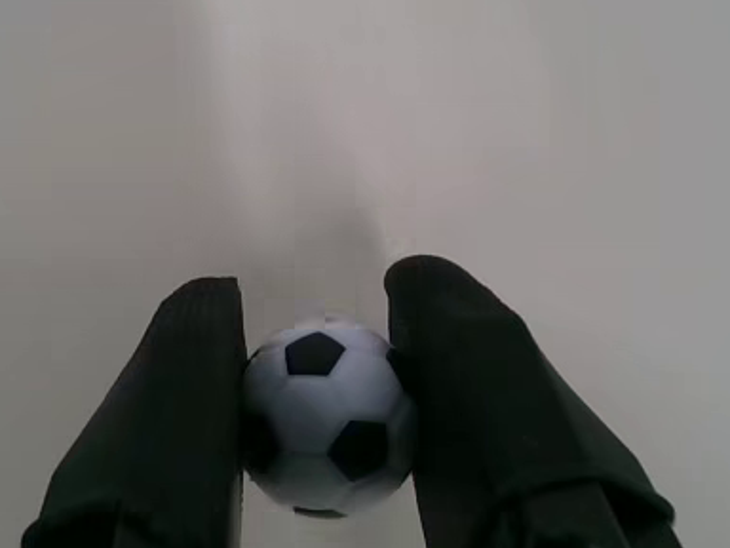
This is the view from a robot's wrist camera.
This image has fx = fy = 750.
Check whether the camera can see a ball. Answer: Yep.
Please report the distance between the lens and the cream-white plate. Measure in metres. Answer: I don't see a cream-white plate.
